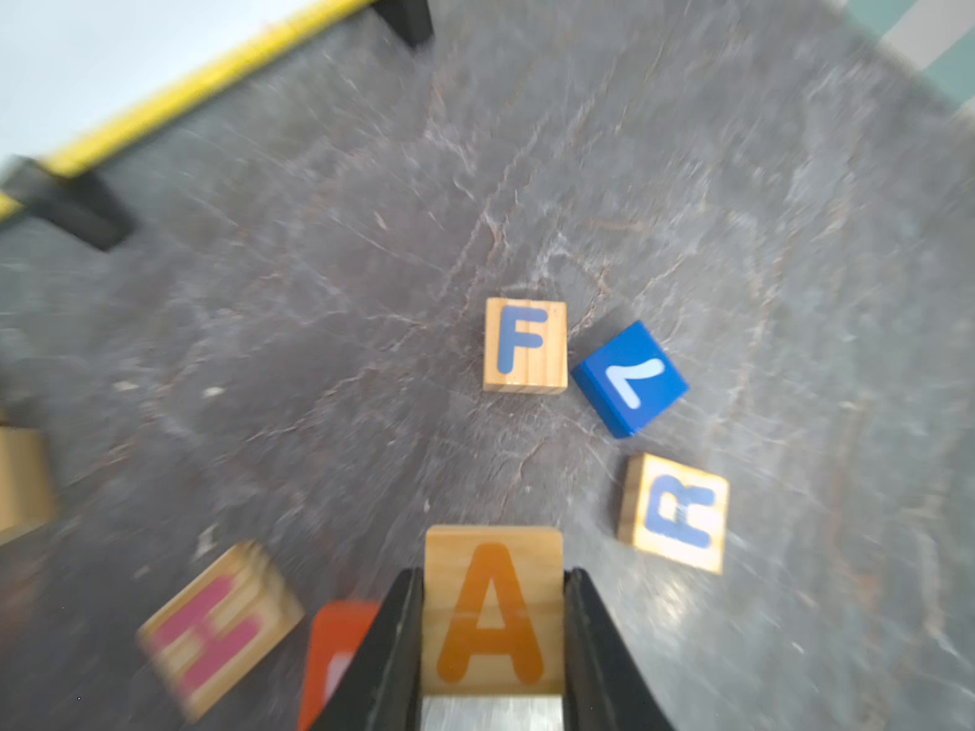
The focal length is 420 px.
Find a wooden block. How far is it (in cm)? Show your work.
Location: (491, 568)
Opposite edges: (423, 610), (563, 610)
Span in the image = 563 - 423 = 140 px
Actual span: about 2.8 cm
Depth = focal length * actual span / span in the image = 420 * 2.8 / 140 = 8.4 cm
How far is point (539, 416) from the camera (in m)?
0.157
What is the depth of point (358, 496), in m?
0.145
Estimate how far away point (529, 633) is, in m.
0.081
